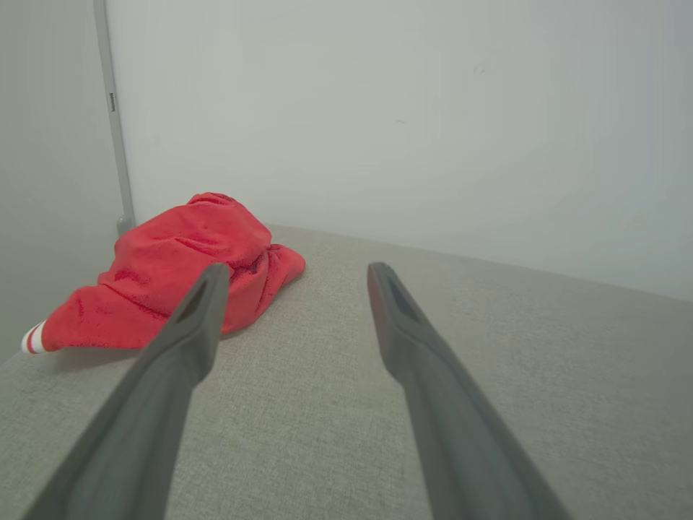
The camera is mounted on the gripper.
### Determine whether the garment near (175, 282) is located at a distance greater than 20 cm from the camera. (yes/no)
yes

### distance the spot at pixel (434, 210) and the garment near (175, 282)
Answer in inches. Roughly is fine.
21 in

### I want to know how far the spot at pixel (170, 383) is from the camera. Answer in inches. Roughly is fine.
3 in

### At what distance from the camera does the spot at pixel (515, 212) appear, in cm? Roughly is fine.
66 cm

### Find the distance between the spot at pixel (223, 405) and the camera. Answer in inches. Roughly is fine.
10 in

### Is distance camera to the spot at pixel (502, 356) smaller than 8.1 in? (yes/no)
no

